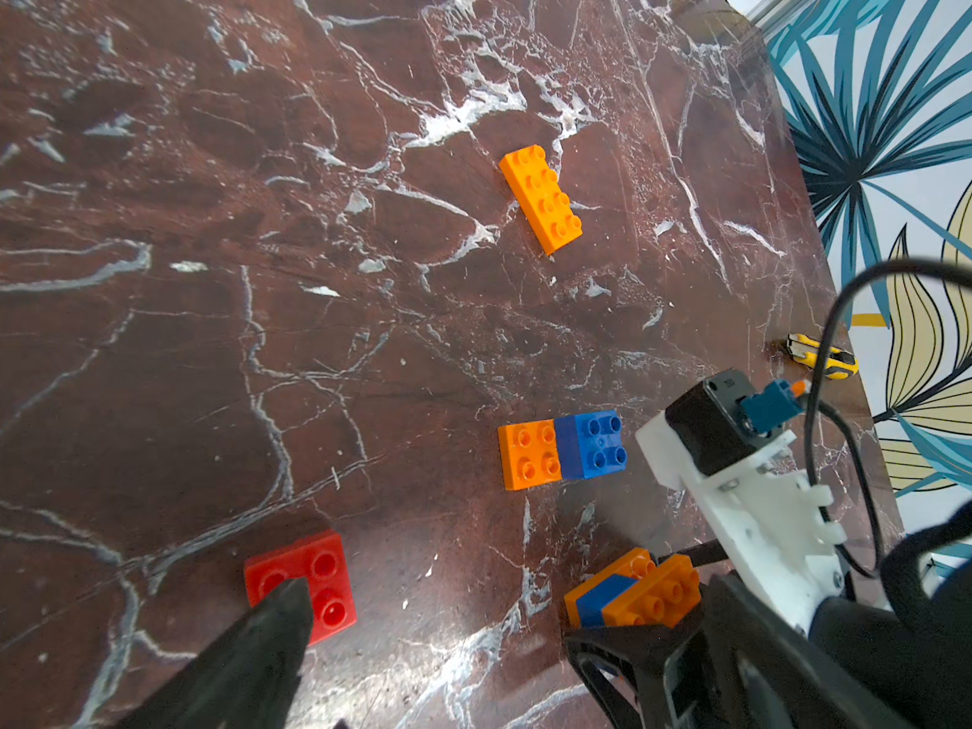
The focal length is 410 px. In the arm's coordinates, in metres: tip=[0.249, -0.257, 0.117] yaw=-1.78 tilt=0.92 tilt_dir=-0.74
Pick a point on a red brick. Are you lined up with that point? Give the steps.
Red brick: pixel (327, 586)
Spot straight below the gripper: (371, 547)
Offset right in the picture ≈ -0.020 m
Offset up in the picture ≈ -0.009 m
Picture right, in the arm's axes = (cos(yaw), sin(yaw)) = (cos(-1.78), sin(-1.78)) = (-0.208, -0.978)
Picture up, in the arm's axes = (-sin(yaw), cos(yaw)) = (0.978, -0.208)
Move = offset right × picture right + offset up × picture up = -0.020 × (-0.208, -0.978) + (-0.009) × (0.978, -0.208) = (-0.005, 0.021) m
New position = tip + move = (0.249, -0.257) + (-0.005, 0.021) = (0.244, -0.236) m
Distance to move = √((-0.005)² + 0.021²) = 0.022 m
Lined up (within 0.02 m)? 0.022 ≥ 0.02, so no
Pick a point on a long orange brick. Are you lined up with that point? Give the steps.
Long orange brick: pixel (542, 198)
Spot straight below the gripper: (371, 547)
Offset right in the picture ≈ 0.087 m
Offset up in the picture ≈ 0.193 m
Picture right, in the arm's axes = (cos(yaw), sin(yaw)) = (cos(-1.78), sin(-1.78)) = (-0.208, -0.978)
Picture up, in the arm's axes = (-sin(yaw), cos(yaw)) = (0.978, -0.208)
Move = offset right × picture right + offset up × picture up = 0.087 × (-0.208, -0.978) + 0.193 × (0.978, -0.208) = (0.171, -0.125) m
New position = tip + move = (0.249, -0.257) + (0.171, -0.125) = (0.420, -0.382) m
Distance to move = √(0.171² + (-0.125)²) = 0.212 m
Lined up (within 0.02 m)? 0.212 ≥ 0.02, so no
